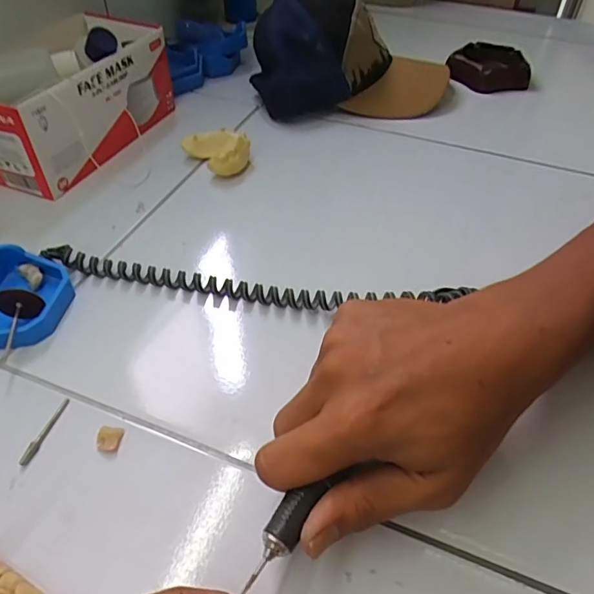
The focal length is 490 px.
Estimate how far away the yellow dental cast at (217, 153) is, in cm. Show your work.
Opposite edges: (181, 145), (250, 145)
True size: about 6.6 cm
Apparent size = 250 - 181 = 69 px
Depth = focal length * true size / apparent size = 490 * 6.6 / 69 = 46.9 cm
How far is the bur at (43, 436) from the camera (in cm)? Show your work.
Opposite edges: (66, 398), (21, 466)
True size: about 4.7 cm
Apparent size = sqrt((66 - 21)^2 + (466 - 398)^2) = 82 px
Depth = focal length * true size / apparent size = 490 * 4.7 / 82 = 28.1 cm
